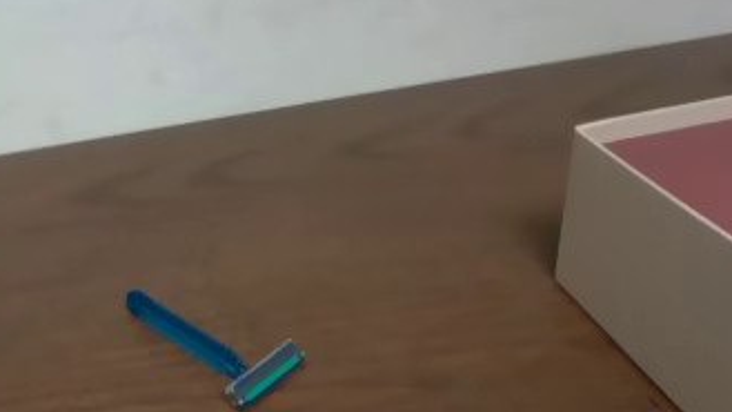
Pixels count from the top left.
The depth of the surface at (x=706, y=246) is 29.0cm.
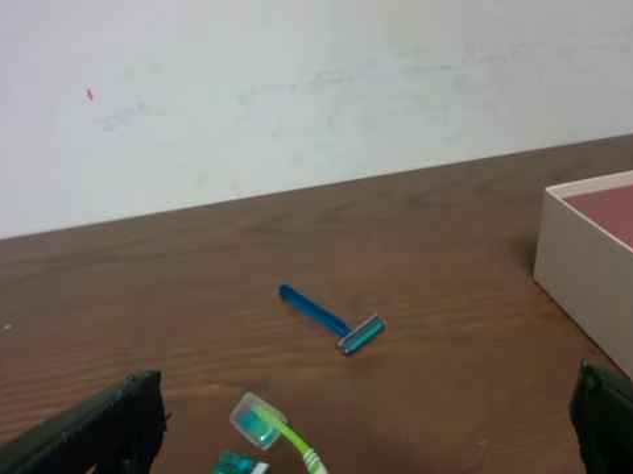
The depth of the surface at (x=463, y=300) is 36.4cm.
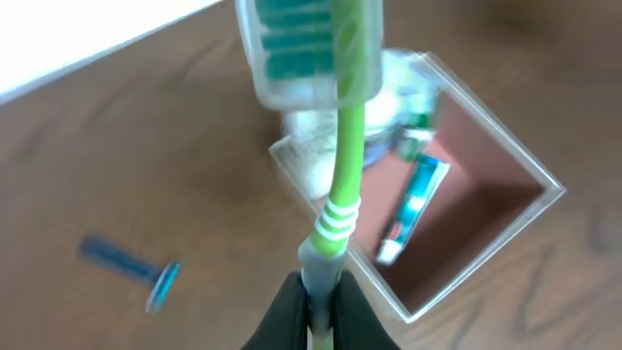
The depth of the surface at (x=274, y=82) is 6.5cm.
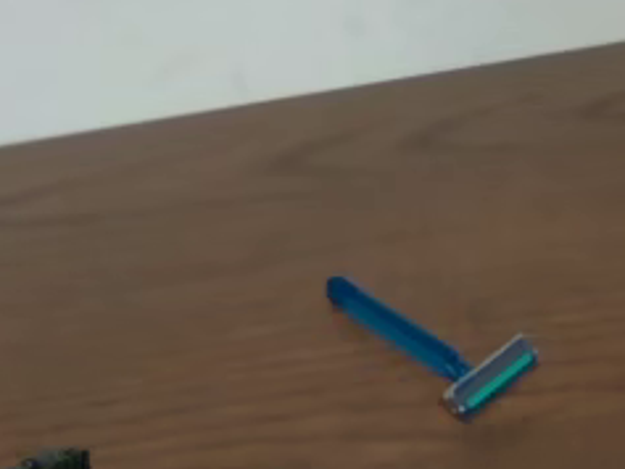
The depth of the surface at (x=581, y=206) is 43.4cm.
